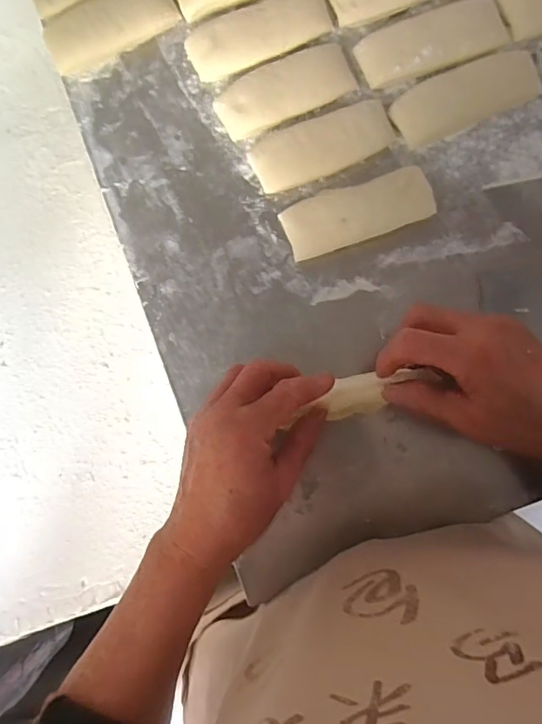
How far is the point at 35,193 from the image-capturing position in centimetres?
63.2

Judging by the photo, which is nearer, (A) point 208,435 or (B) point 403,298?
(A) point 208,435

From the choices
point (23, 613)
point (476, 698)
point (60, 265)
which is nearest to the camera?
point (476, 698)

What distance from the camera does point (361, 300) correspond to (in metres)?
0.418

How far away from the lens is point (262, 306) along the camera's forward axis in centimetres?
42.3

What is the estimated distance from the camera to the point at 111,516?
1.874 ft

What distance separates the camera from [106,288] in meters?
0.613

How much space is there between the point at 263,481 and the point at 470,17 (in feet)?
1.368

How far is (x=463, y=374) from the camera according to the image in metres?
0.306

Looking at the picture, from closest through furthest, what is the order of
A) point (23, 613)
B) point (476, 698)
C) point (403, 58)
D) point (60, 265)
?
1. point (476, 698)
2. point (403, 58)
3. point (23, 613)
4. point (60, 265)

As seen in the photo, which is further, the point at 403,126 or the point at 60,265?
the point at 60,265

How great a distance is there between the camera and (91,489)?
59.0cm

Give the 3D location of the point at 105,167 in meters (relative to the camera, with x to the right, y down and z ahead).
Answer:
(-0.151, -0.177, 0.446)

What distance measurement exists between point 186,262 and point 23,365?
1.062ft

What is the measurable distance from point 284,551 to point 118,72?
0.456m

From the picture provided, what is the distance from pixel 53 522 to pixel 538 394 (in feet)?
1.784

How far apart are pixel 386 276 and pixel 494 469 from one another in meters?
0.184

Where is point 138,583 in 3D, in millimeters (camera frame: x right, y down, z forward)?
(-89, 149, 329)

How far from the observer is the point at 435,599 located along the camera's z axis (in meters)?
0.268

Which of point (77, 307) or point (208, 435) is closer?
point (208, 435)

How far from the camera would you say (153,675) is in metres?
0.302

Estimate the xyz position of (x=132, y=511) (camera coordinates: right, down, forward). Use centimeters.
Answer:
(-16.1, 17.4, 56.6)

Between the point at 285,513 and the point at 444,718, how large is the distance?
8.55 inches
